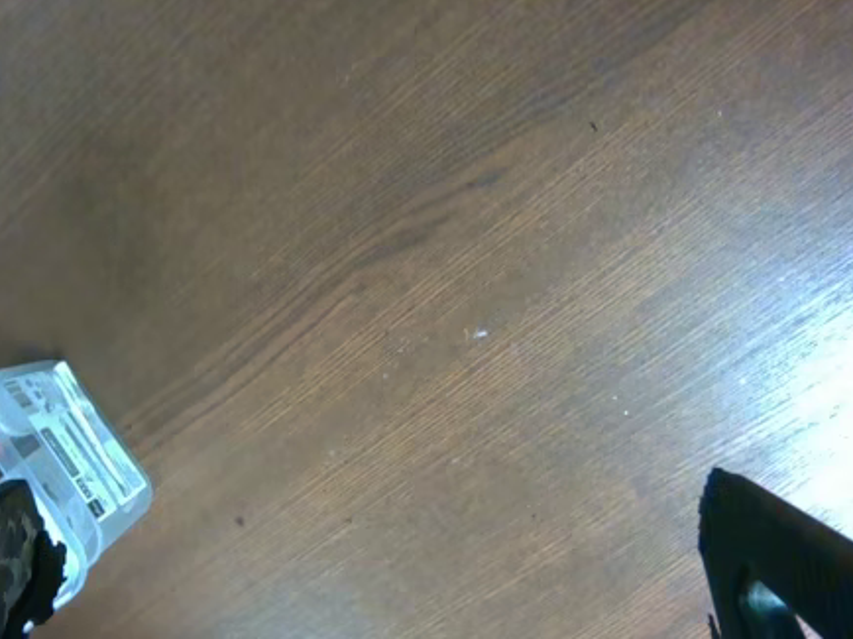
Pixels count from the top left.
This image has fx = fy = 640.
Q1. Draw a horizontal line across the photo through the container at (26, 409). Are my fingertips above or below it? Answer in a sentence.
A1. The fingertips appear below the container at (26, 409) in the photo.

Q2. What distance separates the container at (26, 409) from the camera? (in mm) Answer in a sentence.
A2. The camera is 343 millimeters from the container.

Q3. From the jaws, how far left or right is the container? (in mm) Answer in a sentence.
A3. It's 174 millimeters to the left.

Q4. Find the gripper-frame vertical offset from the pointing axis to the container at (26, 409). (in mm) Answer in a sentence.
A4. It's 134 millimeters down in the gripper's frame.

